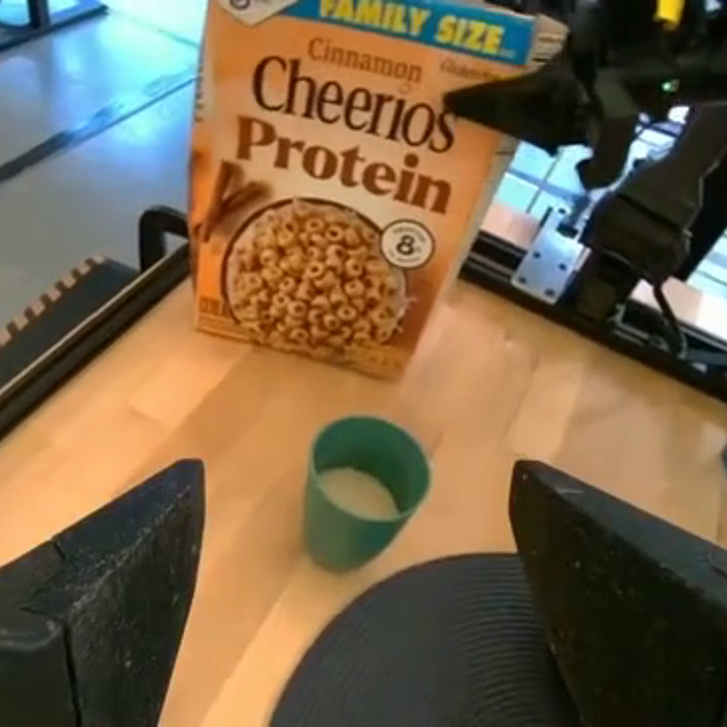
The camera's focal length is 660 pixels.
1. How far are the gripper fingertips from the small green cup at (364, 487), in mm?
About 374mm straight-line.
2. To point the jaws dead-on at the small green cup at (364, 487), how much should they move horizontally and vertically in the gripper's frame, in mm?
Move 39mm right and 187mm down.
